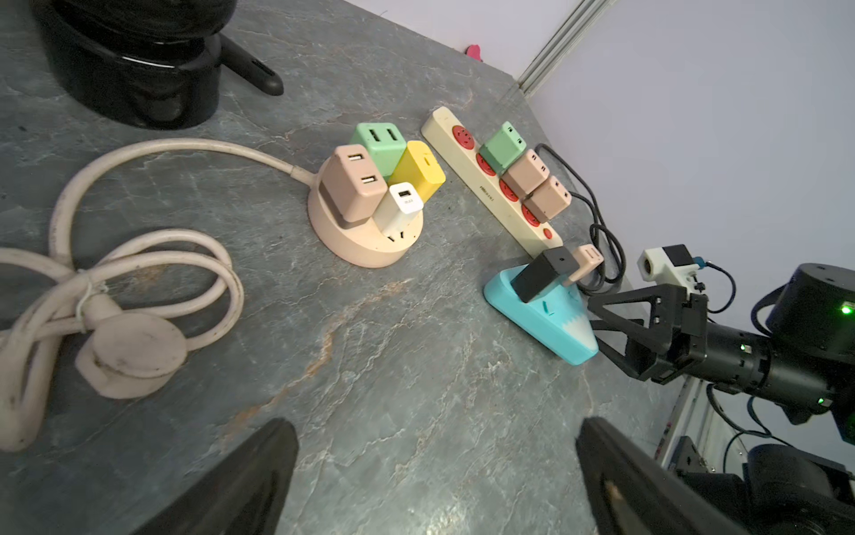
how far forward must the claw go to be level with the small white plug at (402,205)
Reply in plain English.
The small white plug at (402,205) lies ahead of the gripper tips, along the gripper axis, by 16 cm.

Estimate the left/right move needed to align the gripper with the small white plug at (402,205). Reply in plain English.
With respect to the gripper tips, the lateral displacement of the small white plug at (402,205) is 2 cm to the left.

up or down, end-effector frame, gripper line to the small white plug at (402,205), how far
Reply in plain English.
Aligning the fingers with the small white plug at (402,205), as seen in the wrist camera, takes a vertical move of 2 cm up.

